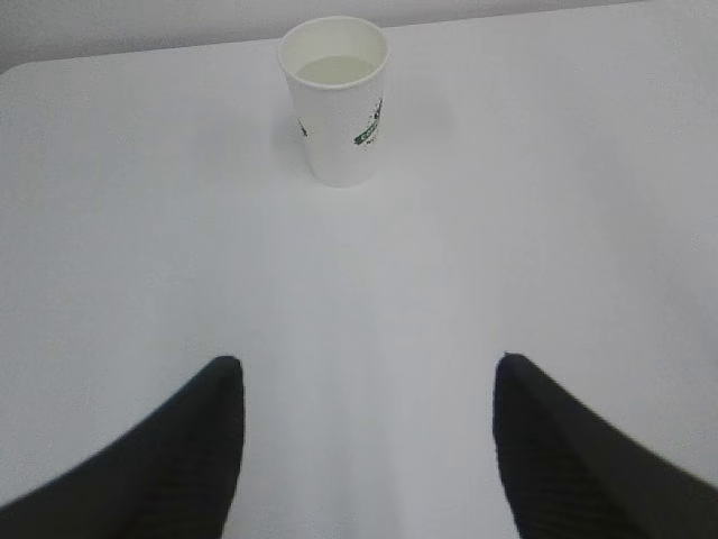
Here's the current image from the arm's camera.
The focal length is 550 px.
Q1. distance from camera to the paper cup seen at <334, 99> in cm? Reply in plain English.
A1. The depth at the paper cup seen at <334, 99> is 39.3 centimeters.

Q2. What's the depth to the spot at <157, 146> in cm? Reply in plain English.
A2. The spot at <157, 146> lies at roughly 51.5 centimeters from the camera.

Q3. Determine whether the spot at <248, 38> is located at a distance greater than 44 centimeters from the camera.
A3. Yep.

